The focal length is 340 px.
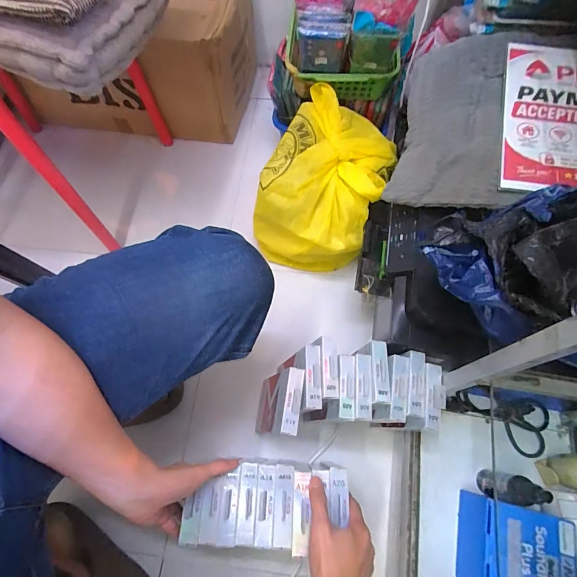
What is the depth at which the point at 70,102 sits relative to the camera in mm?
987

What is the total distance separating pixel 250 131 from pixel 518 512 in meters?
1.052

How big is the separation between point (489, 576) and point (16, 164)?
1.358 meters

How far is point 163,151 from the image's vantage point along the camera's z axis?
1038 mm

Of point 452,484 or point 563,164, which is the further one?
point 452,484

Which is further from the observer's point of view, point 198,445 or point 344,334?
point 344,334

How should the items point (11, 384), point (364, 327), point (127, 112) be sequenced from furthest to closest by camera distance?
point (127, 112), point (364, 327), point (11, 384)

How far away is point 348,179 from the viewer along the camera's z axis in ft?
2.338

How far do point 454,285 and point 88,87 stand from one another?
569mm

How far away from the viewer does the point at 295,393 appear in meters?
0.541

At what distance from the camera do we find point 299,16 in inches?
28.69

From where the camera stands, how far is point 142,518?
0.412m

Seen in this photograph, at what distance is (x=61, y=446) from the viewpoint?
33.9cm

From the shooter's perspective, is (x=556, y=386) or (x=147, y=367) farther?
(x=556, y=386)

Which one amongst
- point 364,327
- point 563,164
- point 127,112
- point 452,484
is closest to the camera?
point 563,164

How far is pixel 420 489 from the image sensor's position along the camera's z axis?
0.588 metres

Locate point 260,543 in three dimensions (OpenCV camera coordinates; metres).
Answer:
(-0.038, 0.342, 0.454)

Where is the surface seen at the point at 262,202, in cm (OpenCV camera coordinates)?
(-5.7, -18.4, 73.7)

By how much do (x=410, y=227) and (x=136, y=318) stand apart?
48.9 centimetres

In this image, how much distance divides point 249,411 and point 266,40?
3.589 ft

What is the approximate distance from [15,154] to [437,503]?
129.1 cm

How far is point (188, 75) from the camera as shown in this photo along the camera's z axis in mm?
826

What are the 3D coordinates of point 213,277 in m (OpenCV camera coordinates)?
(-0.088, -0.013, 0.397)
